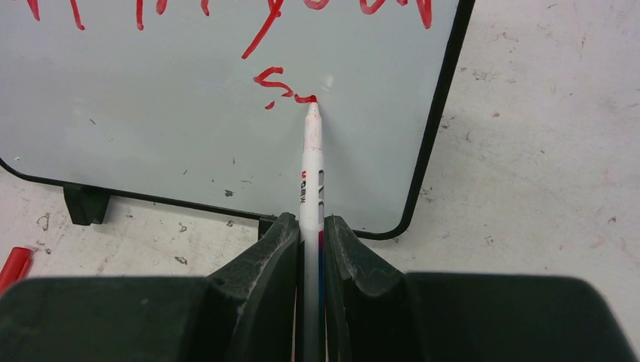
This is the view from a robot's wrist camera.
Question: Depth to the marker at pixel <312, 162>, please.
1) 140 mm 2) 240 mm
Answer: 1

Question: what depth is the point at <297, 256> at
1) 117 mm 2) 342 mm 3) 200 mm
Answer: 1

Question: I want to know how far the point at <301, 50> is from the camera.
1) 90 mm 2) 150 mm
Answer: 2

Question: I want to know how far the point at <198, 173> is from the camera.
1) 746 mm 2) 395 mm 3) 210 mm
Answer: 3

Question: Depth to the point at <285, 200>, please.
1) 439 mm 2) 914 mm 3) 1904 mm 4) 210 mm
Answer: 4

Question: Tell me how far into the scene the point at <103, 239> sits, measured from the camera.
1) 169 mm 2) 376 mm 3) 113 mm 4) 252 mm
Answer: 4

Question: Let me check the distance from the marker at pixel <312, 162> to the point at <309, 77>.
1) 23 mm 2) 45 mm 3) 165 mm 4) 86 mm
Answer: 2

Question: How far away does the point at <349, 57> sit from the point where this was shot?
1) 294 mm 2) 146 mm 3) 1190 mm 4) 592 mm
Answer: 2

